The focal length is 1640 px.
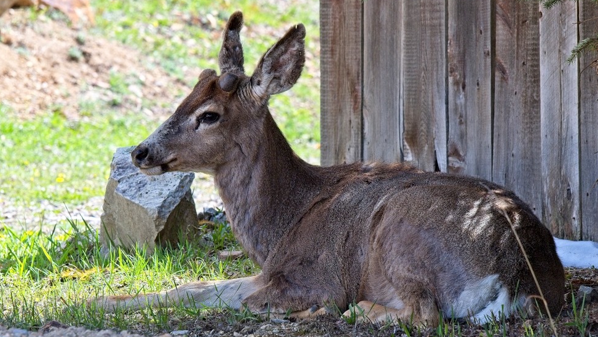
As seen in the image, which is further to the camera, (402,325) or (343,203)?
(343,203)

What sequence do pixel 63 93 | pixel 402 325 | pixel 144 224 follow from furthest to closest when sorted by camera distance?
pixel 63 93 → pixel 144 224 → pixel 402 325

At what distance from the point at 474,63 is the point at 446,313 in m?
4.18

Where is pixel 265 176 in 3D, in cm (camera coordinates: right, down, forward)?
(-22, 5, 1063)

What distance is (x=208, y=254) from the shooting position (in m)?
12.8

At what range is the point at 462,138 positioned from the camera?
501 inches

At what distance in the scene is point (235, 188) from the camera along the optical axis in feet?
35.1

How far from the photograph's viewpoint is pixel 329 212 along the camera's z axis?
402 inches

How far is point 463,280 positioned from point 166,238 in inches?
179

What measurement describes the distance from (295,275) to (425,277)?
127cm

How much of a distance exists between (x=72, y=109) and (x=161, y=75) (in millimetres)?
3325

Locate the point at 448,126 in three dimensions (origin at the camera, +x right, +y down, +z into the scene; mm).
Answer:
(1176, -325, 12845)

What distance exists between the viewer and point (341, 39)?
13961 millimetres

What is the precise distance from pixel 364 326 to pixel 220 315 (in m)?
1.15

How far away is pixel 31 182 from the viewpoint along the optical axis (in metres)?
18.8

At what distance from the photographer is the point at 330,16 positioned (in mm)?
14024

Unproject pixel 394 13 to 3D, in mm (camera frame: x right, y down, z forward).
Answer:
(776, -1257, 13259)

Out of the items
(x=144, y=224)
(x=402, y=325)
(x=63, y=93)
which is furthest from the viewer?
(x=63, y=93)

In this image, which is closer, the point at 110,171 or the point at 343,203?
the point at 343,203

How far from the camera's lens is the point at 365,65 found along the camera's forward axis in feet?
45.0

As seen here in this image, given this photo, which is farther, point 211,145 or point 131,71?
point 131,71

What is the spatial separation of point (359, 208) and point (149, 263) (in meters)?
2.69

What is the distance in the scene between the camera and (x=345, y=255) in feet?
32.0
